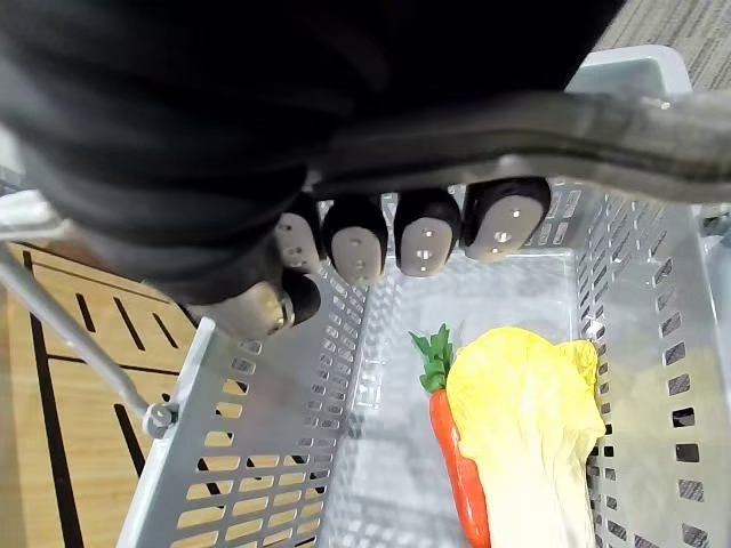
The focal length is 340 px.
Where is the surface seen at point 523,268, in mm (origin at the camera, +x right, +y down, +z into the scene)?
(165, -18, 342)

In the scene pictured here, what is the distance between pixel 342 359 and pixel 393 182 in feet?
0.954

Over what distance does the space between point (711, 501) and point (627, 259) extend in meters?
0.137

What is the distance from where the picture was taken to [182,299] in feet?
0.255

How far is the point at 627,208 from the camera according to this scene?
209 millimetres

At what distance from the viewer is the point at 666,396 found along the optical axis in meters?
0.152

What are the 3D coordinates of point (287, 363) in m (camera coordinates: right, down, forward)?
(-0.056, 0.061, 0.273)

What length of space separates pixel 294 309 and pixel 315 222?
2.9cm

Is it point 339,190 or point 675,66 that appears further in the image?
point 675,66

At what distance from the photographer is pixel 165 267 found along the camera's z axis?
0.066 metres

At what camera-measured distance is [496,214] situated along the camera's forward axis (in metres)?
0.084

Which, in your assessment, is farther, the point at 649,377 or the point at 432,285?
the point at 432,285

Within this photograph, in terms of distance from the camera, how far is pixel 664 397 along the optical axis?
154mm

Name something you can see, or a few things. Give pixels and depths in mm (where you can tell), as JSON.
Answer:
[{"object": "yellow cabbage", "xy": [531, 422]}, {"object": "orange carrot", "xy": [456, 467], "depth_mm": 263}, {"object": "basket", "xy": [263, 458], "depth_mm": 253}]

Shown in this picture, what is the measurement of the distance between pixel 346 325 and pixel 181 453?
0.640ft

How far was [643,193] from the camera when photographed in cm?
7.1

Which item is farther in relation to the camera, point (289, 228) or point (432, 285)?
point (432, 285)

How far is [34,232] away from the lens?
10.3 cm
